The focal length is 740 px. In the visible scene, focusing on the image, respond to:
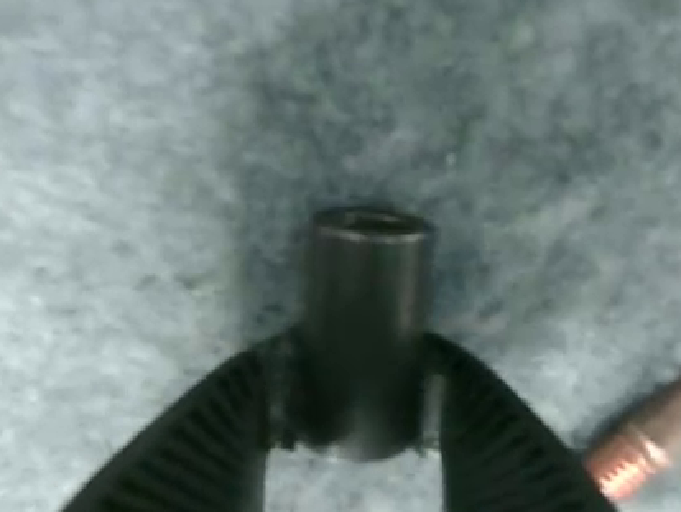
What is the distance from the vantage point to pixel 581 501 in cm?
8.7

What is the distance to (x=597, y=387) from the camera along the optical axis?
111 mm

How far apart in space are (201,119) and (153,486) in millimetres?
47

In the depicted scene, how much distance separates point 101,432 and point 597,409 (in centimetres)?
7.6

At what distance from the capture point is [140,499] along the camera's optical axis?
8.6 cm

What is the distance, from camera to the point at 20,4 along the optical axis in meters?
0.10

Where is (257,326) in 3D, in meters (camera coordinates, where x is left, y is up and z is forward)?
(0.012, -0.010, 0.112)

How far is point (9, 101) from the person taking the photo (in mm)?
105

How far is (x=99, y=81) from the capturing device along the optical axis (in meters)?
0.10

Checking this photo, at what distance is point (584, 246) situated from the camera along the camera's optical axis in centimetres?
10.5

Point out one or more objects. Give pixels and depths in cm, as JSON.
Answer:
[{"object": "dark sleeve", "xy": [365, 303], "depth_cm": 9.7}]

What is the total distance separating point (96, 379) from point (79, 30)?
0.05 metres

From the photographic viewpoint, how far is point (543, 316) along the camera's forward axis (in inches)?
4.27

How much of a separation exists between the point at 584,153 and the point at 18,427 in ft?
0.31

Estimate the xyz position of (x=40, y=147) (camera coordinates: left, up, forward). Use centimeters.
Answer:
(4.1, 1.5, 10.6)
